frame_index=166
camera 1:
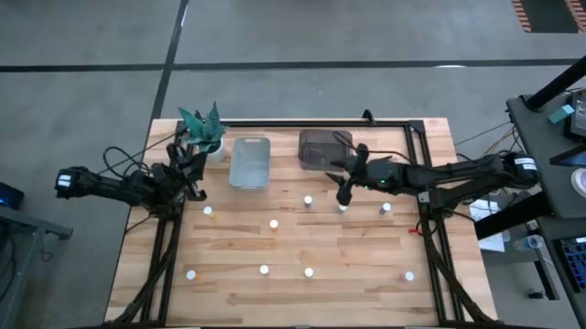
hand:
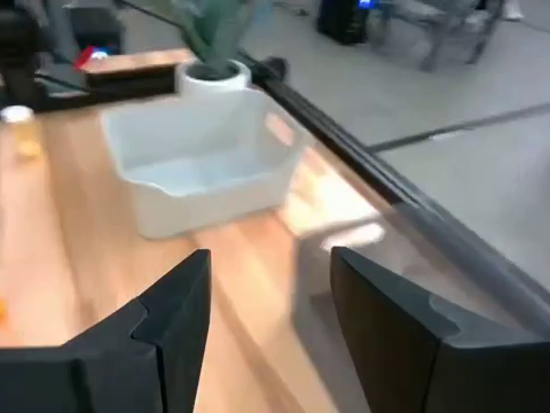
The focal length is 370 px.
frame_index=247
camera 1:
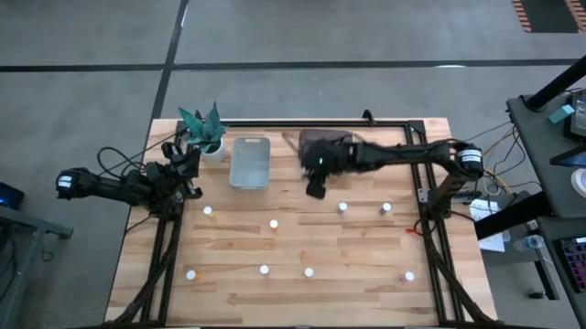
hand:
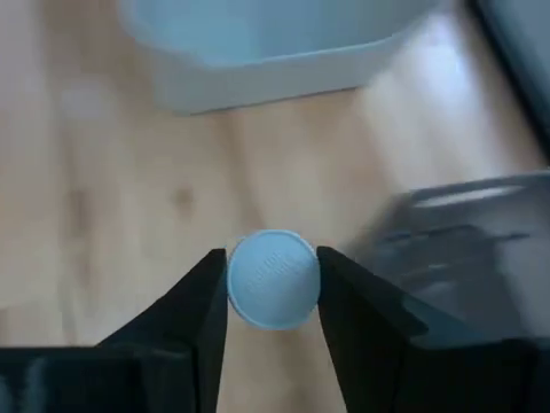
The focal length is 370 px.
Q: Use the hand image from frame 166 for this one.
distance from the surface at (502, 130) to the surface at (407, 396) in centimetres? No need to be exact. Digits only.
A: 279
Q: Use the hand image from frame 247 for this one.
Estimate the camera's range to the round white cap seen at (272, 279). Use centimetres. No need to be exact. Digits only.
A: 10
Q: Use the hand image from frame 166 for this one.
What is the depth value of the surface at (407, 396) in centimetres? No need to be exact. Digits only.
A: 7
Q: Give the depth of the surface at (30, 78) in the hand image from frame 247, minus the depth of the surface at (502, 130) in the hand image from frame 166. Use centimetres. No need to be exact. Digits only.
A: -220
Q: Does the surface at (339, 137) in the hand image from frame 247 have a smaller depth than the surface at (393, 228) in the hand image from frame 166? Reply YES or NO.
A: YES
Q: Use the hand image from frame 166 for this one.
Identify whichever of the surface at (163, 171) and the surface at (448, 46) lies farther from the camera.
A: surface at (448, 46)
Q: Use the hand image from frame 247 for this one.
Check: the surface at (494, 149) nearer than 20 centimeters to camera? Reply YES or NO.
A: NO
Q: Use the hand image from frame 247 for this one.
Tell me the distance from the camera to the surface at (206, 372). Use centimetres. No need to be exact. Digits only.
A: 7
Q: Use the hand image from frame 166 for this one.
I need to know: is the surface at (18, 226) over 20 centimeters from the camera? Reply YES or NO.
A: YES
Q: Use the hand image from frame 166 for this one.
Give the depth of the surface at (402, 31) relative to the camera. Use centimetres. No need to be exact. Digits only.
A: 346
